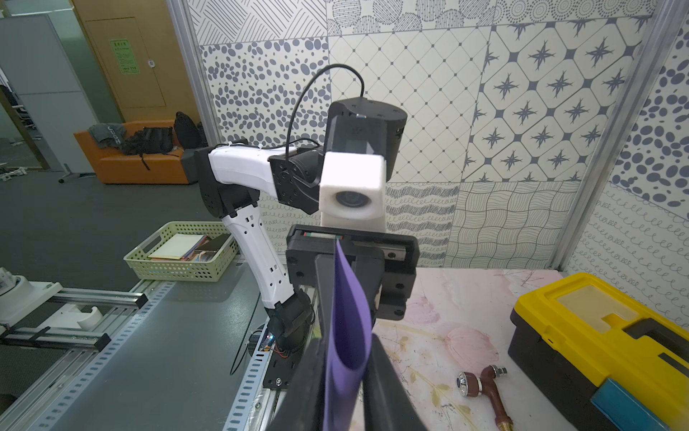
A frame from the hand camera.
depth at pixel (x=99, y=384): 52.0cm
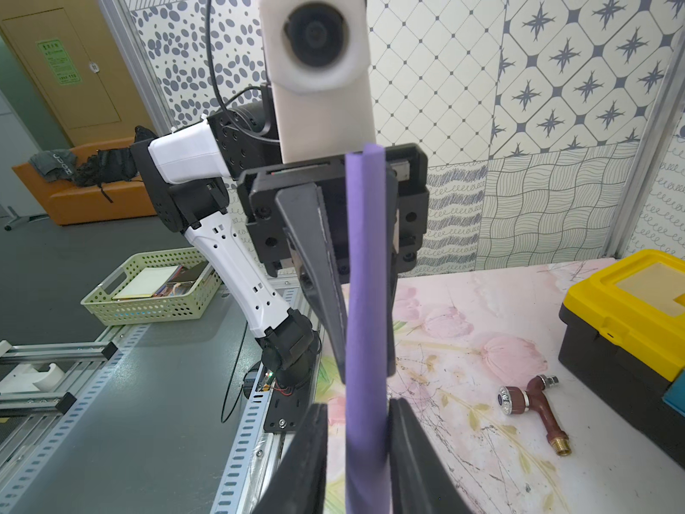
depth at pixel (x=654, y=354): 33.8cm
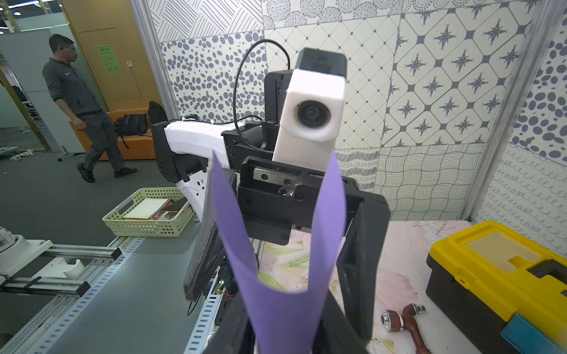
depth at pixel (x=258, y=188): 18.0cm
